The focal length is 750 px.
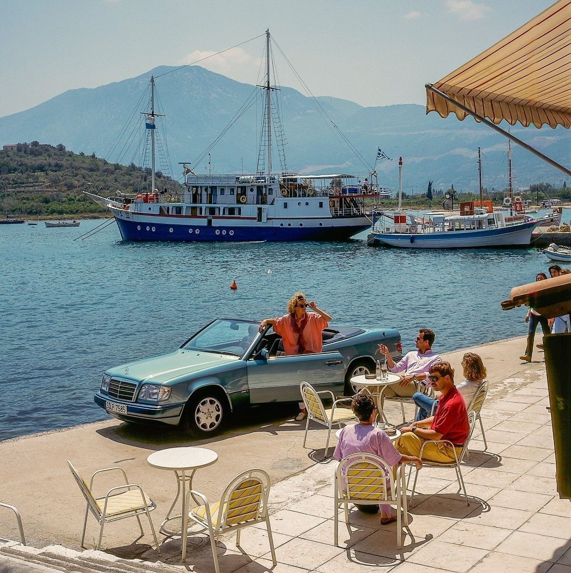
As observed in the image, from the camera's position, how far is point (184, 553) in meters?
5.27

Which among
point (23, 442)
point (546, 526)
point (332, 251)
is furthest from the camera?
point (332, 251)

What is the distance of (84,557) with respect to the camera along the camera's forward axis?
14.0ft

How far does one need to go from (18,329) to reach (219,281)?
1825 centimetres

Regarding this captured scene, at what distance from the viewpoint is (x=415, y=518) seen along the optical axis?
5.76 meters

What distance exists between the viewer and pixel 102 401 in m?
8.96

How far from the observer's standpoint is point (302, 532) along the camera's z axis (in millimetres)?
5559

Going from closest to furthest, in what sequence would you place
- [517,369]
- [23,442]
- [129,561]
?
[129,561], [23,442], [517,369]

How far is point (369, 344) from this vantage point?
10.1 metres

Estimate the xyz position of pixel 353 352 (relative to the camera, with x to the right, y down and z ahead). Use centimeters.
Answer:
(90, 88, 995)

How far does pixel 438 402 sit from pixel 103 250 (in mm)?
71621

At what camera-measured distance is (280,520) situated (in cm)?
580

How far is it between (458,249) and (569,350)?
203ft

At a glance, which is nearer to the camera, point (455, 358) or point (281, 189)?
point (455, 358)

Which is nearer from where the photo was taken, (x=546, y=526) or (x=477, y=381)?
(x=546, y=526)

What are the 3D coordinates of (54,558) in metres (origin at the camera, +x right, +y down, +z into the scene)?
(-1.27, 1.50, 4.11)

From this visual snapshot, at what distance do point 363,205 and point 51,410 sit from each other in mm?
63385

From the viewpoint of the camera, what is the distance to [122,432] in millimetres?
9375

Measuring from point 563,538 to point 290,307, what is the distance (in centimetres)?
497

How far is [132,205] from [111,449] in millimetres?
70399

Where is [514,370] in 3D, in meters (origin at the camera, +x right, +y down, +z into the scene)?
(3.47, 1.28, 11.37)

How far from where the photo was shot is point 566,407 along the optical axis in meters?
3.11
